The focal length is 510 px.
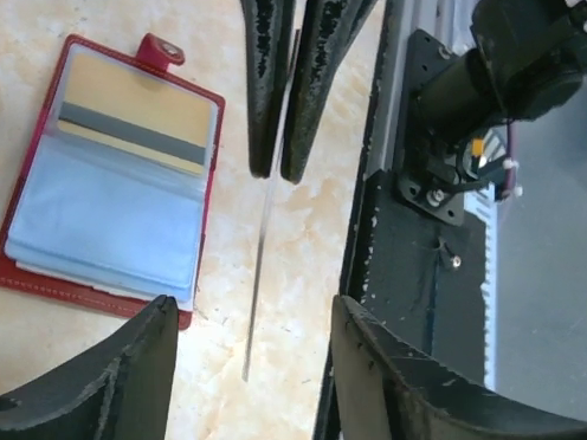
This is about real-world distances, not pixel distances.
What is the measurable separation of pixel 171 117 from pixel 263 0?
22.8 centimetres

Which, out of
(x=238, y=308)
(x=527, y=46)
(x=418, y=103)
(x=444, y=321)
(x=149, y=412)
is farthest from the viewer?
(x=418, y=103)

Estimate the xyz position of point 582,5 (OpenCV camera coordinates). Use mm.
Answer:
(170, -126, 320)

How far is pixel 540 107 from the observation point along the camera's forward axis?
0.367m

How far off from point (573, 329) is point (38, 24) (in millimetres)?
483

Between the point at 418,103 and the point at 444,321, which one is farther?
the point at 418,103

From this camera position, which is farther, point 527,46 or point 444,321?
point 444,321

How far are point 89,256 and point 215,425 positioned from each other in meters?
0.110

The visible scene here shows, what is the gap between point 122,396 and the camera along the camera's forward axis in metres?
0.095

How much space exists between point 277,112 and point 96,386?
0.203ft

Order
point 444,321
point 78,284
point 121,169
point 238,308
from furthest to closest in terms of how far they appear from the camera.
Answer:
point 444,321 → point 238,308 → point 121,169 → point 78,284

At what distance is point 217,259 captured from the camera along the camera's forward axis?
0.300 m

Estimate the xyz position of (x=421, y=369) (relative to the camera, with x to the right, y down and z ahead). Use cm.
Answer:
(2.3, 2.7, 9.2)

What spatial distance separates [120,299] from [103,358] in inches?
6.70

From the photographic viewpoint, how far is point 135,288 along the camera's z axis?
256 millimetres

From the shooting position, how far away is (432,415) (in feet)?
0.245

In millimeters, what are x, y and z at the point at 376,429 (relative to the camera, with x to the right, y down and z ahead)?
(17, 44, 107)

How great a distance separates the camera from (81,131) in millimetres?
270

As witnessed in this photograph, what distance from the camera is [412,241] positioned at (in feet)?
1.295

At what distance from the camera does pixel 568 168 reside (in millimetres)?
574

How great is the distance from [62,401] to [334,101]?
368 mm

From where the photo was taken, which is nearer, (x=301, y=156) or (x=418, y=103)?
(x=301, y=156)

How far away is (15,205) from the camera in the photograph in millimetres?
241
